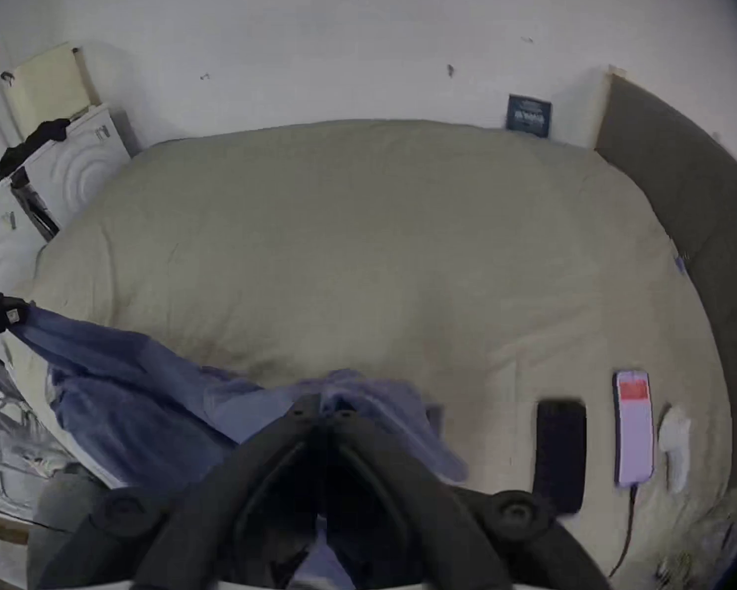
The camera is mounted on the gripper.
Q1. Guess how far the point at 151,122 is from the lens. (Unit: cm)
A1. ~95.9 centimetres.

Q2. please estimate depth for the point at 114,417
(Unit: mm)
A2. ~219 millimetres.

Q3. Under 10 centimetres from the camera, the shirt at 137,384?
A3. No.

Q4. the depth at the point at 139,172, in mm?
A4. ~778 millimetres.

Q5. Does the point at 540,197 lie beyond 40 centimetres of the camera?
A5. Yes.

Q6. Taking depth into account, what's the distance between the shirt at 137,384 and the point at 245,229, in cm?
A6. ~36.0 centimetres.

